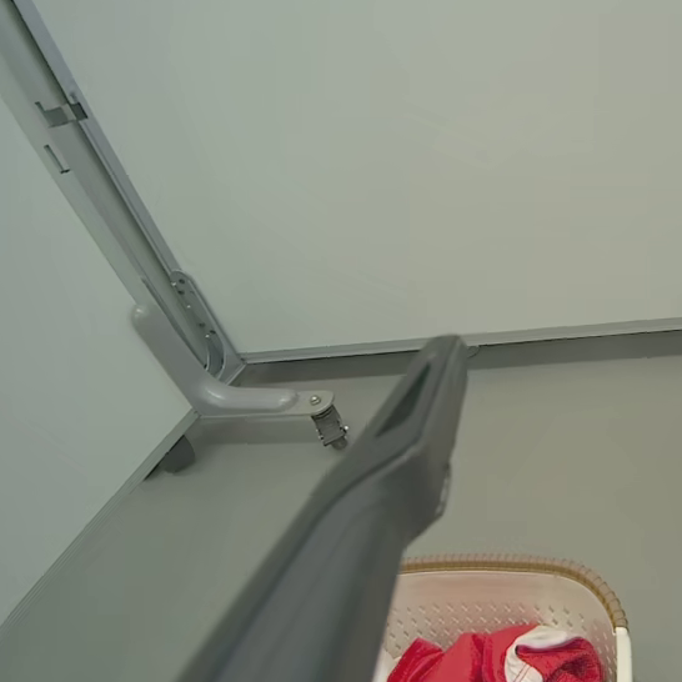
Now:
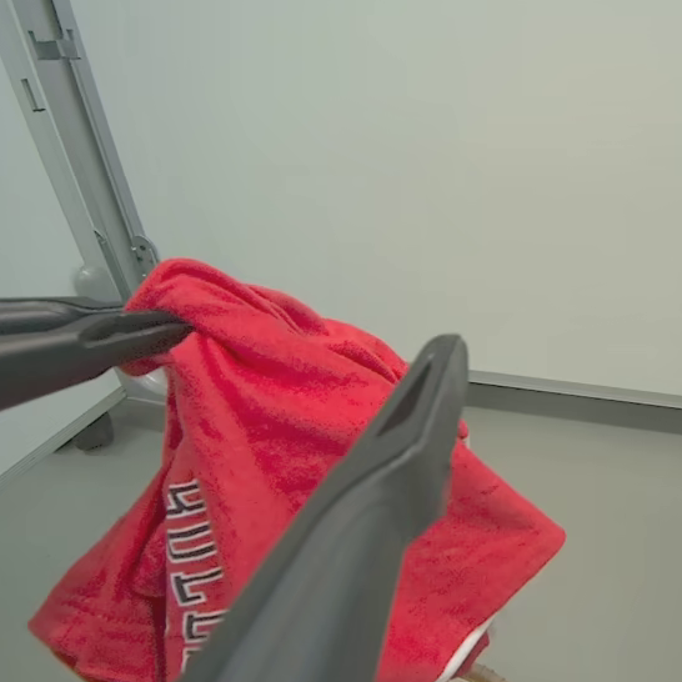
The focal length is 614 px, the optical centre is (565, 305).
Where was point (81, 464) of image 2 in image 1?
[173, 485]
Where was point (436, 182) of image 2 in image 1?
[434, 163]
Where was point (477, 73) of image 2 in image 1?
[451, 51]
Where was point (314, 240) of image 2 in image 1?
[334, 241]
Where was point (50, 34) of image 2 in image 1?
[56, 101]
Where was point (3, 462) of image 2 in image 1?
[105, 492]
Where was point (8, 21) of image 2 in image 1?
[19, 96]
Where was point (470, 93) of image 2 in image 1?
[448, 72]
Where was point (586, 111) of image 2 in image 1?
[558, 66]
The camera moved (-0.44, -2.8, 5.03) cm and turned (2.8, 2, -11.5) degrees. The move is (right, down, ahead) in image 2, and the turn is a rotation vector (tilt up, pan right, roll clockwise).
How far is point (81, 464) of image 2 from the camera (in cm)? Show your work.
Same point in image 1: (173, 485)
Lens distortion: too large to triangulate
Depth by eye ≈ 79.8 cm
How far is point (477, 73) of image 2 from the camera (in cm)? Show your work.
Same point in image 1: (451, 51)
Lens distortion: small
Without the rotation = (451, 51) rotated by (-2.8, -2, 11.5) degrees = (481, 65)
Parallax in y = 65 - 73 = -8 px, too small to triangulate
Depth by eye ≈ 64.7 cm
